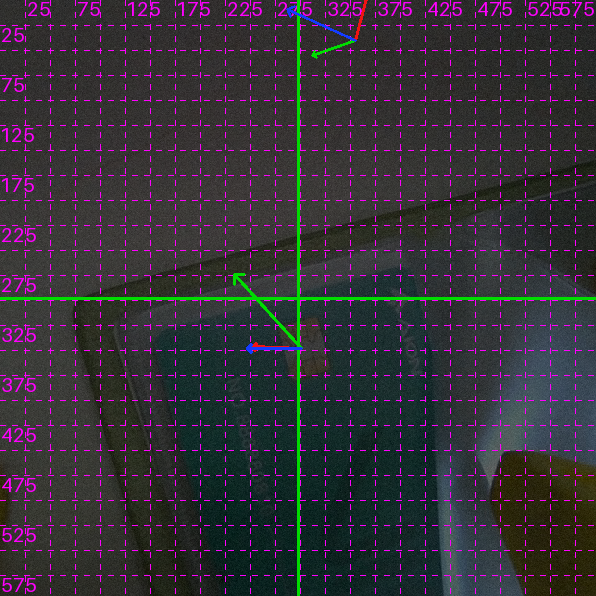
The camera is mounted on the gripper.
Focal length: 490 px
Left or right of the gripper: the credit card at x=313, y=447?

right

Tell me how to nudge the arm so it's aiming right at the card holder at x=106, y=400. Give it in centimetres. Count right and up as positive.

(-2.8, +1.1)

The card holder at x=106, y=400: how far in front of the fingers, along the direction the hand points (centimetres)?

1.0

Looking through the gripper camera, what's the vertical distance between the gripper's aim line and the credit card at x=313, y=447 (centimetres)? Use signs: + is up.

+0.4

